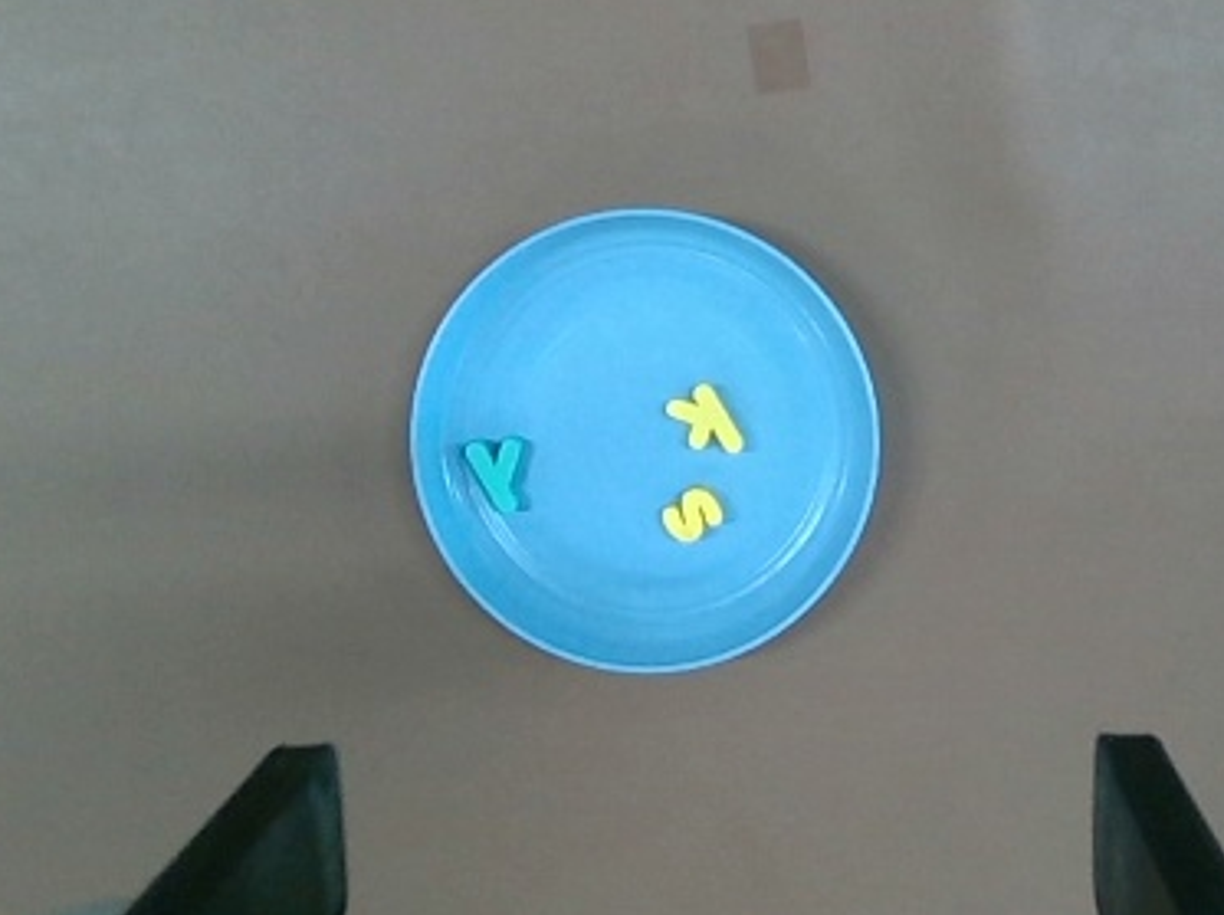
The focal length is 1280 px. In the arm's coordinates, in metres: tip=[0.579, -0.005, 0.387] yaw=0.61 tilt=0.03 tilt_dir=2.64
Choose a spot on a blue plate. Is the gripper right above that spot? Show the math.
Blue plate: pixel (608, 316)
Where the gripper would land: (796, 375)
Gap right in the image ≈ -0.080 m
Gap up in the image ≈ 0.027 m
Image right, in the arm's axes = (cos(yaw), sin(yaw)) = (cos(0.61), sin(0.61)) = (0.820, 0.573)
Image up, in the arm's axes = (-sin(yaw), cos(yaw)) = (-0.573, 0.820)
Move = gap right × image right + gap up × image up = -0.080 × (0.820, 0.573) + 0.027 × (-0.573, 0.820) = (-0.081, -0.024) m
Goal = tip + move = (0.579, -0.005) + (-0.081, -0.024) = (0.498, -0.029) m
Distance to move = √((-0.081)² + (-0.024)²) = 0.084 m
Lined up (within 0.02 m)? 0.084 ≥ 0.02, so no
